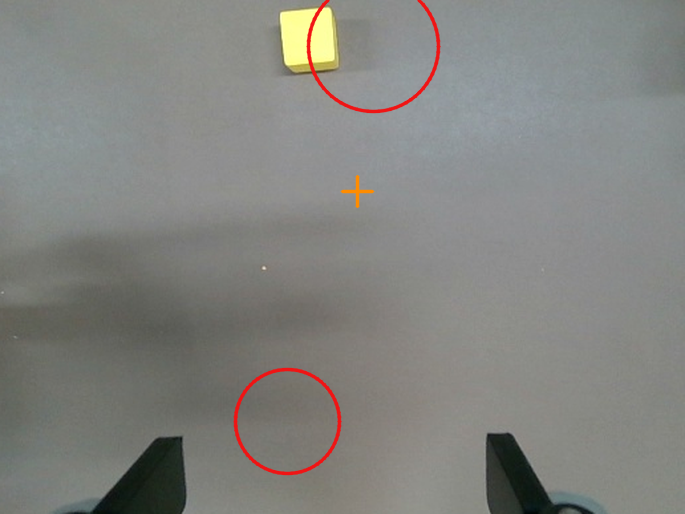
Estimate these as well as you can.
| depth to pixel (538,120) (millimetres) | 531 |
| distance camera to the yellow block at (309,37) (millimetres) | 489 |
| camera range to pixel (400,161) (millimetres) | 553 |
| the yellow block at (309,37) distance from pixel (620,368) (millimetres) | 494 |
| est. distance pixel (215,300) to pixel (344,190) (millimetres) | 197 |
